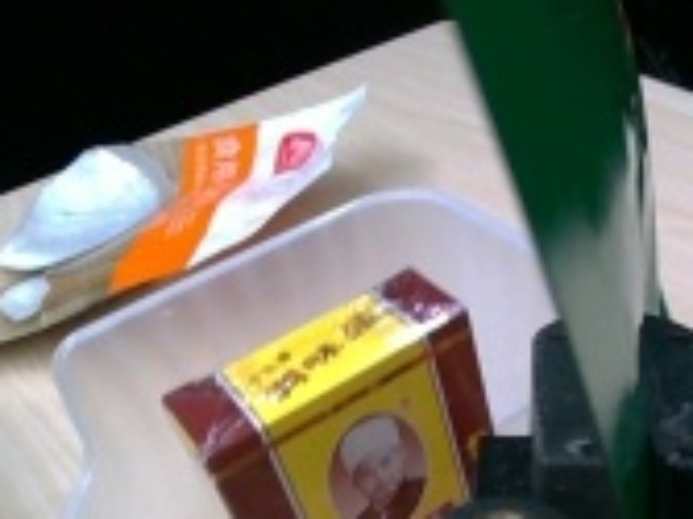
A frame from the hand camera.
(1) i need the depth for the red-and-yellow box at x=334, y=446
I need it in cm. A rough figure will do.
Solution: 18cm, roughly.
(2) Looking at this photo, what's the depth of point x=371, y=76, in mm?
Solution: 627mm or so.
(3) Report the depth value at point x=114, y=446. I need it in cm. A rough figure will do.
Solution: 28cm from the camera.
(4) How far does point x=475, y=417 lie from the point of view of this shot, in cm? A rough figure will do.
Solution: About 19cm.
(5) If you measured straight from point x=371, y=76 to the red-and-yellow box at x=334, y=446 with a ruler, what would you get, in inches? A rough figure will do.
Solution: Around 19in, point to point.
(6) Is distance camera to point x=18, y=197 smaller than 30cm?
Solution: No
